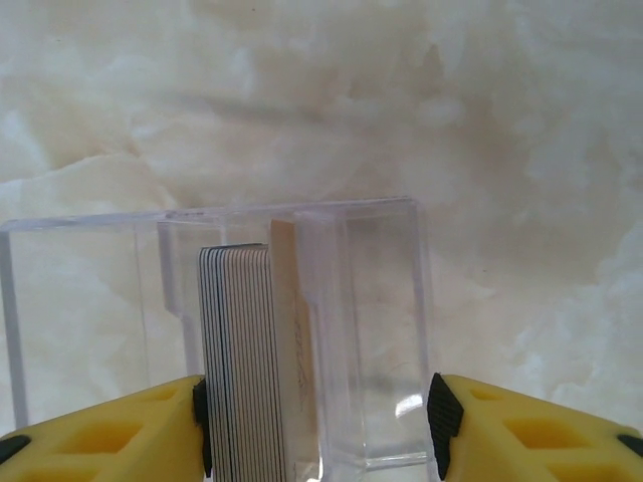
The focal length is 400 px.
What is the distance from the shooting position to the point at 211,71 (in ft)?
0.494

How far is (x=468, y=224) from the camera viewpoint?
160 mm

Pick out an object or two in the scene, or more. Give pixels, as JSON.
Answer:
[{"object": "clear box", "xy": [382, 301]}]

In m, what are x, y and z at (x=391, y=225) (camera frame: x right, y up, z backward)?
(0.028, 0.008, -0.157)

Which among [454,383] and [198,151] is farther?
[198,151]

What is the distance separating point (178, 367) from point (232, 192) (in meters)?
0.070

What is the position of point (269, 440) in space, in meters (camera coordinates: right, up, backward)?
(-0.012, -0.043, -0.087)

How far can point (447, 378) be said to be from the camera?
0.086m

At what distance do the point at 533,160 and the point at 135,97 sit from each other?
0.160 meters

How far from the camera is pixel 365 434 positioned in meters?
0.157

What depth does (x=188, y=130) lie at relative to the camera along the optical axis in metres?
0.150

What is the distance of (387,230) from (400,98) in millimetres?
53

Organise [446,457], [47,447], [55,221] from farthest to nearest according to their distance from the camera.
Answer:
1. [55,221]
2. [446,457]
3. [47,447]

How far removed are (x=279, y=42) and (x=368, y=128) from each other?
48 millimetres

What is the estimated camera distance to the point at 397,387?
158mm

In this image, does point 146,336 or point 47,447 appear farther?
point 146,336

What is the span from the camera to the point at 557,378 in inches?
6.45

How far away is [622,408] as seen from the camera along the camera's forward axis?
0.166m
